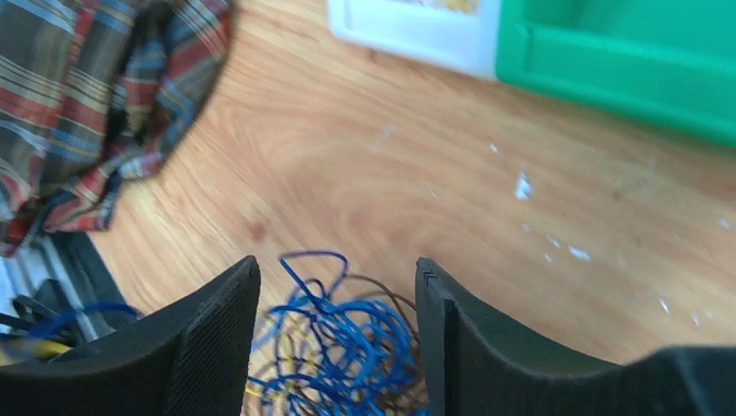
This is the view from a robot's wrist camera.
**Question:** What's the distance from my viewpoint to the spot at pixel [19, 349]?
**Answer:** About 32.7cm

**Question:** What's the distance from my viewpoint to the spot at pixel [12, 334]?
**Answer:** About 38.1cm

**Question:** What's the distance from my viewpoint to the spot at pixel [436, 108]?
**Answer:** About 27.7cm

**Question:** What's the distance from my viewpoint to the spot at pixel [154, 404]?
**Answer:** About 7.2cm

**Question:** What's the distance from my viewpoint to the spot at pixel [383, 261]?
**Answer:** About 26.1cm

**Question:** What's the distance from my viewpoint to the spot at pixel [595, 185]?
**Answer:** About 21.8cm

